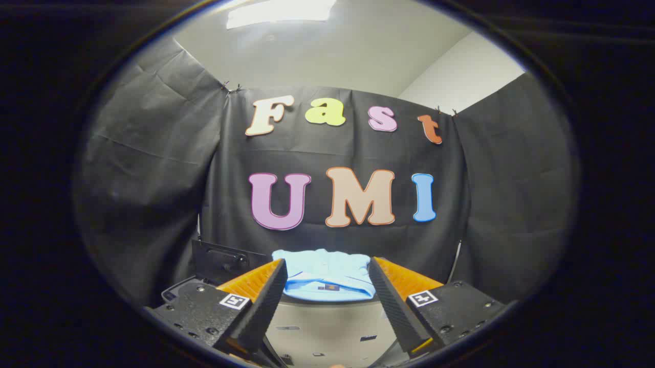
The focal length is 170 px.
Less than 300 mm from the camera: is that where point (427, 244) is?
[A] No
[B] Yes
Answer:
A
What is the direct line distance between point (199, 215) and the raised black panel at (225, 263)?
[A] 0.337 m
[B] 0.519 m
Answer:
A
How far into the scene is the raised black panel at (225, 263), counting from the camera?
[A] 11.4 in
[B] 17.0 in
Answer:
B
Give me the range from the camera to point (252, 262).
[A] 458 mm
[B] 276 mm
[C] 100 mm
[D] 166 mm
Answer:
A
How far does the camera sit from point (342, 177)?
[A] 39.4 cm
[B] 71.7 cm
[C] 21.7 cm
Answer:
B
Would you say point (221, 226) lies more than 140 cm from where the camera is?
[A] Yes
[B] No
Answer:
B
